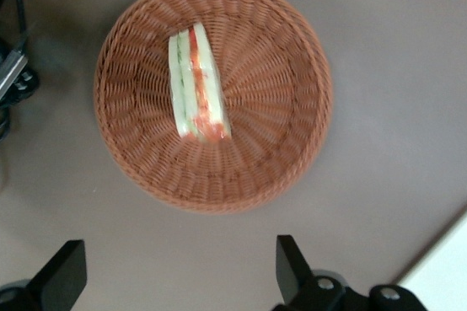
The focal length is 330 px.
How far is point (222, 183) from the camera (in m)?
0.445
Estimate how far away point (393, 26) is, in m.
0.421
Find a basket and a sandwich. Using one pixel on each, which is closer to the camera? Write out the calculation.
Basket: pixel (294, 47), depth ≈ 41.0 cm
Sandwich: pixel (197, 83), depth ≈ 36.0 cm
Depths: 36.0 < 41.0
Closer: sandwich
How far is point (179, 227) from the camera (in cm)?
48.7
